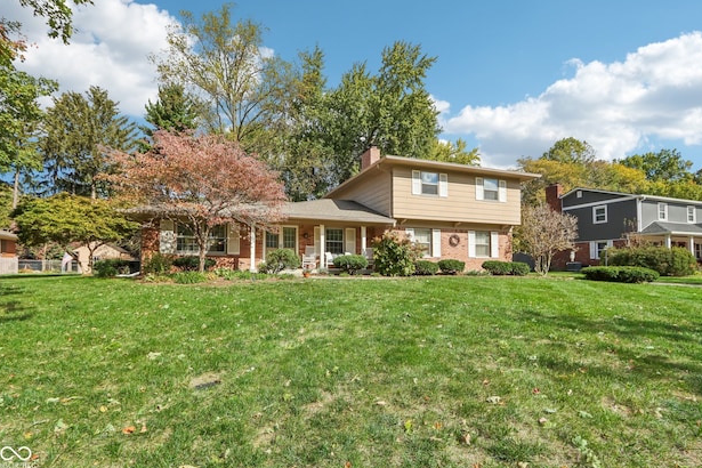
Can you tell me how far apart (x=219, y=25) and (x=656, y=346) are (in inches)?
1060

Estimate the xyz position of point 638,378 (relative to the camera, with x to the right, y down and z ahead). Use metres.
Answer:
(2.92, 1.47, 3.83)

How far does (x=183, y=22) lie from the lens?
2350cm

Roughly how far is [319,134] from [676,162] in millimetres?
49270

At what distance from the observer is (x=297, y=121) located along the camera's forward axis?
2802 centimetres

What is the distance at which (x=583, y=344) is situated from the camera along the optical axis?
4907 millimetres

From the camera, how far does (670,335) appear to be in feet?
18.1

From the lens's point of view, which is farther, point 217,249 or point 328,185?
point 328,185

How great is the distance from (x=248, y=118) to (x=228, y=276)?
673 inches

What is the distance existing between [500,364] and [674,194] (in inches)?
1891

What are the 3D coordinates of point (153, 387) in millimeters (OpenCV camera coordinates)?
(-2003, 1556, 3801)

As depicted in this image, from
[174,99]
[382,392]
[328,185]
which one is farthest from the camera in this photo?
[328,185]

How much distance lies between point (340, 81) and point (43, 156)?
95.3 ft

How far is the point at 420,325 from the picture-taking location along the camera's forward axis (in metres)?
5.73

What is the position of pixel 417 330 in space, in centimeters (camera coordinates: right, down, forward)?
(97, 141, 549)

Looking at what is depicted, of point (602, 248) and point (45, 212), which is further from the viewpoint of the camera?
point (602, 248)

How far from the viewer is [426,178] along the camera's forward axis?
58.2 feet

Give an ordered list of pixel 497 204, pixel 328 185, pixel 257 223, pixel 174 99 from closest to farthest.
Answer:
1. pixel 257 223
2. pixel 497 204
3. pixel 174 99
4. pixel 328 185

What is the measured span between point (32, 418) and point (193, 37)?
2601 cm

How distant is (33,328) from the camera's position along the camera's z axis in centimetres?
576

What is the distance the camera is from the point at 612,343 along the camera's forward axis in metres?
4.97

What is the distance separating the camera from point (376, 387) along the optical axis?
12.1ft

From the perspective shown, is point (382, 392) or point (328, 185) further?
point (328, 185)
